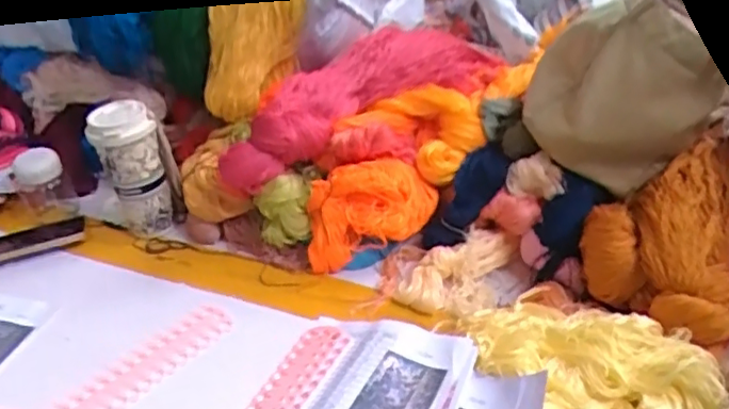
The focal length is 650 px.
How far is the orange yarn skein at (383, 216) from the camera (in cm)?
82.6
